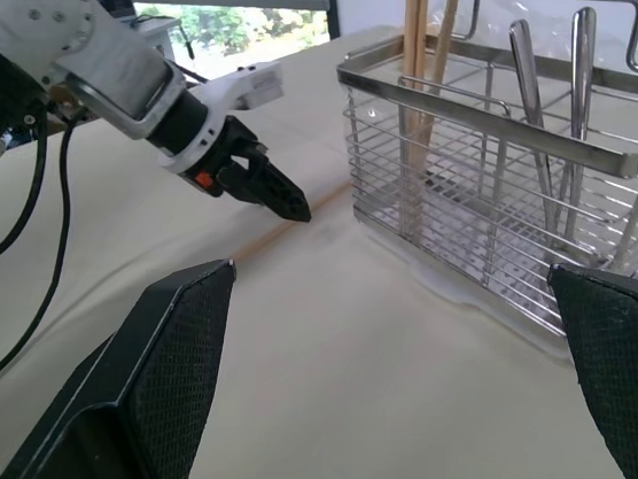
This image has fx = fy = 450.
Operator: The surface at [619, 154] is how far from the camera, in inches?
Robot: Around 7.4 inches.
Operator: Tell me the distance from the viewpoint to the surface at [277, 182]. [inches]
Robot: Somewhere near 14.9 inches.
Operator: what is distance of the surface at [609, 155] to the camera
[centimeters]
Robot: I'd estimate 18.9 centimeters.
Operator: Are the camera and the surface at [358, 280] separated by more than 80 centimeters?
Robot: no
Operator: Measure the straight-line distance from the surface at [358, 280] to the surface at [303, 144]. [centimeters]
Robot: It comes to 24.3 centimeters.
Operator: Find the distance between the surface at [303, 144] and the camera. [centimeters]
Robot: The surface at [303, 144] sits about 53.8 centimeters away.
